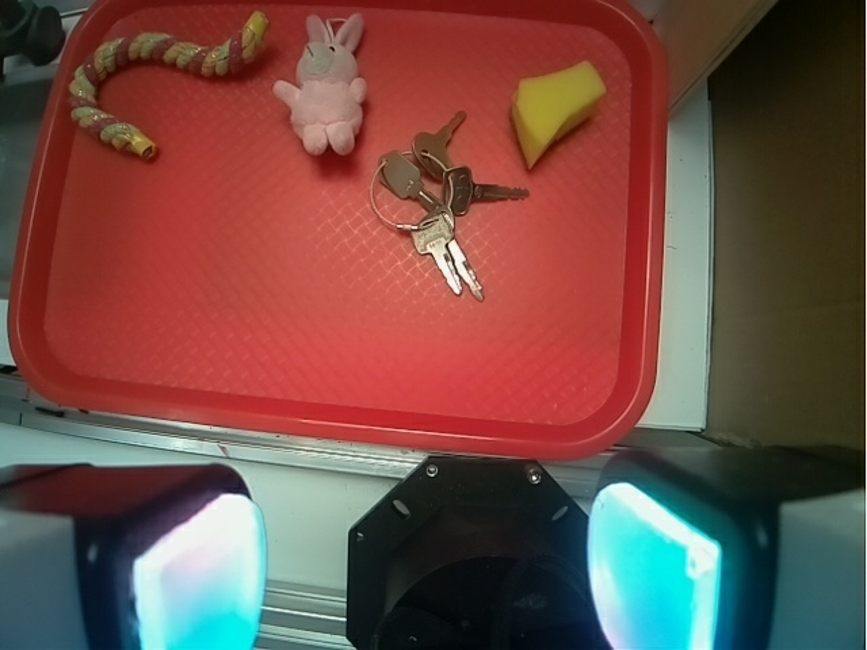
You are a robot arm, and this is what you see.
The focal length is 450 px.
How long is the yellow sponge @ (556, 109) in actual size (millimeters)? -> It measures roughly 61 mm.
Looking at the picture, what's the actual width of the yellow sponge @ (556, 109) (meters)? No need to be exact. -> About 0.04 m.
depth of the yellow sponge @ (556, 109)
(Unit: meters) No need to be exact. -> I'd estimate 0.26 m.
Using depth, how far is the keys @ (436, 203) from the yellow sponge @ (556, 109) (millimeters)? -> Roughly 88 mm.
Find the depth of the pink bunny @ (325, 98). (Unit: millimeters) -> The depth is 260 mm.
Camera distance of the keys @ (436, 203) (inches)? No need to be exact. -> That's 11 in.
